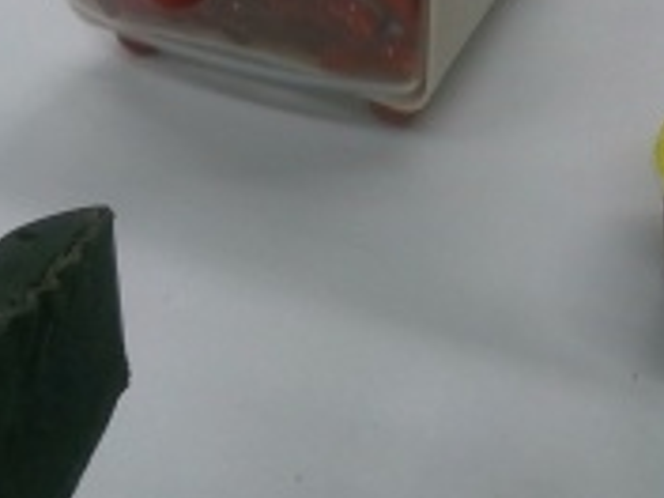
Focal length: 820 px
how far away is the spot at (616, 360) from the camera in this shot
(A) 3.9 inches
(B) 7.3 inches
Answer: (B)
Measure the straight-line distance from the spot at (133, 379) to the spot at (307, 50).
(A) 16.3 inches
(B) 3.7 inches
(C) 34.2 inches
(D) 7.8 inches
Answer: (B)
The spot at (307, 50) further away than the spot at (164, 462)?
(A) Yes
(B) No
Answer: (A)
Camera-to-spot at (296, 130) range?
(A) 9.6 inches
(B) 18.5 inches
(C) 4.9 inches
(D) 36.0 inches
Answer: (A)
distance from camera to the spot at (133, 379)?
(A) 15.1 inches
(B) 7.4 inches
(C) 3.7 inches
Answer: (B)
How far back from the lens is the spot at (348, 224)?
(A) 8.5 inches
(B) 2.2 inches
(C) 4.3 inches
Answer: (A)
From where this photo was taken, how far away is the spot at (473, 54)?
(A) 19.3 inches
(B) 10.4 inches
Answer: (B)
